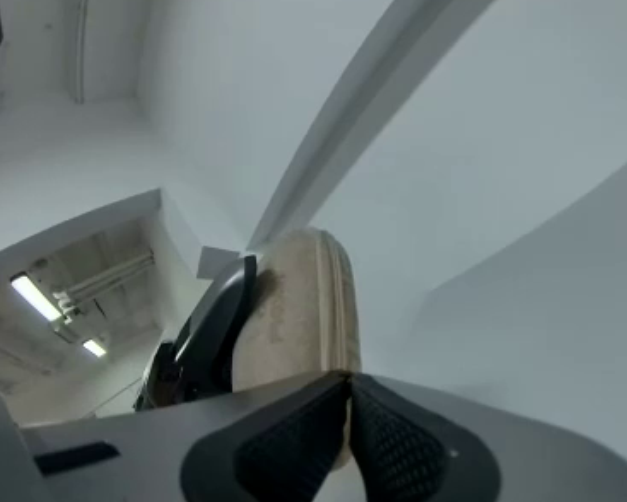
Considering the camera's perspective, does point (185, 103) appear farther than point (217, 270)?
No

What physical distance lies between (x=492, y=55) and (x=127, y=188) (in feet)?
6.681

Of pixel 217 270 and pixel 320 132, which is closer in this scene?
pixel 320 132

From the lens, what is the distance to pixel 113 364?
15.018ft

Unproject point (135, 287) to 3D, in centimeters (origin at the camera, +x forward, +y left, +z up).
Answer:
(413.7, 315.0, -65.1)

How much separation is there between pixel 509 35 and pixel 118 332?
22.090 feet

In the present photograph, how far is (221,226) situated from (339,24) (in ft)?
4.083

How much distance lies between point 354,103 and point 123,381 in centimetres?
644.0

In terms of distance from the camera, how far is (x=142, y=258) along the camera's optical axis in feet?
11.615

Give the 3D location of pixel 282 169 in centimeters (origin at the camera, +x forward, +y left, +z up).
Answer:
(108.1, 13.6, 34.9)

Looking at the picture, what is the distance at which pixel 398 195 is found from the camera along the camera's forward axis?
0.958 meters

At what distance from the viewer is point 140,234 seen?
356.4 centimetres

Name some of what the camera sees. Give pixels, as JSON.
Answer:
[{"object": "case", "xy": [294, 315]}]

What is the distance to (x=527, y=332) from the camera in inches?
15.45

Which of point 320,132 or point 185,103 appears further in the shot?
point 185,103

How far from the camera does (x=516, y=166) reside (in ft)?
2.102

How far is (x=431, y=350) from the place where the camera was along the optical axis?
64.9 cm

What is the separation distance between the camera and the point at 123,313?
4497 mm
